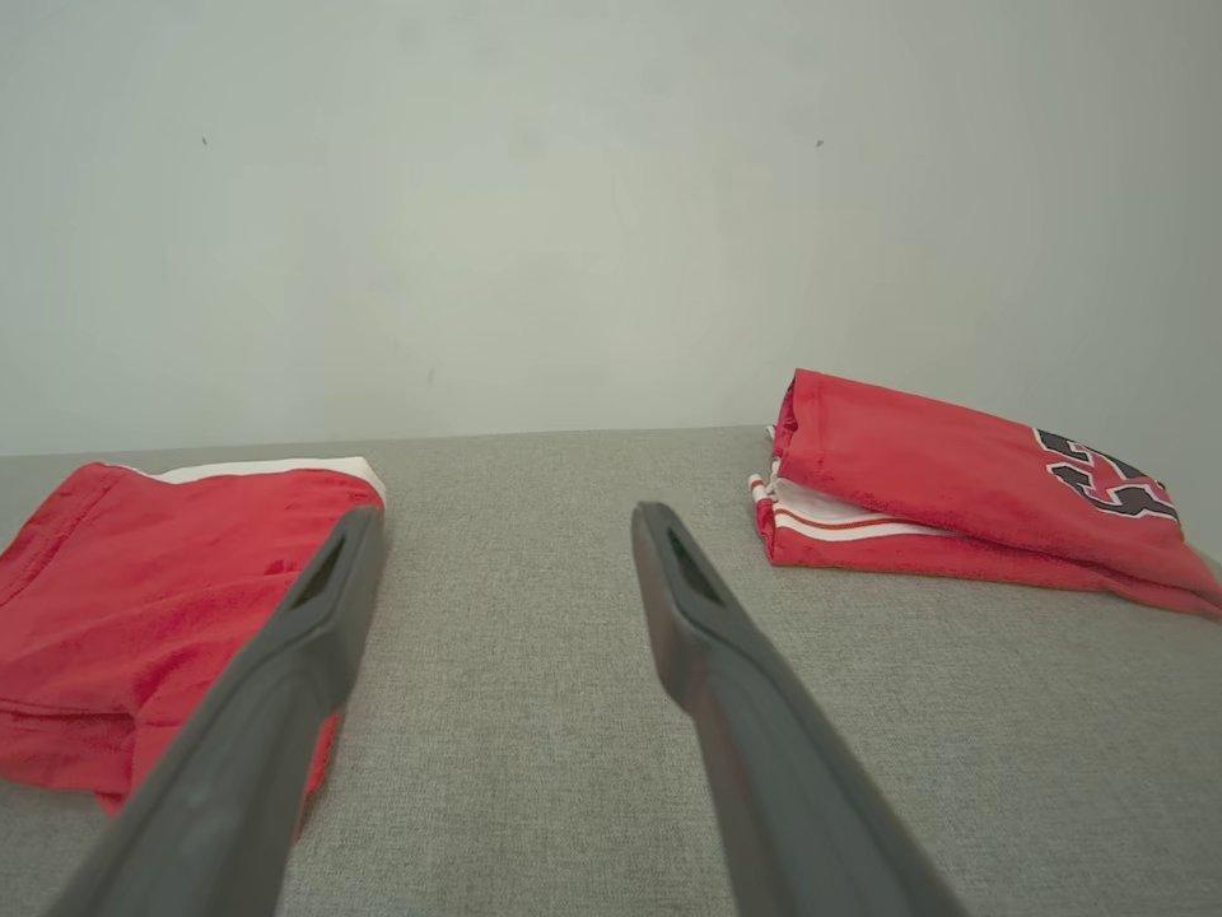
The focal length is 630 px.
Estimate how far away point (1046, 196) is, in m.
0.556
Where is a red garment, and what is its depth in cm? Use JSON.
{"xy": [910, 473], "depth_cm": 32.0}
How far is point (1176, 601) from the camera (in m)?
0.275
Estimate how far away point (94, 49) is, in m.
0.557
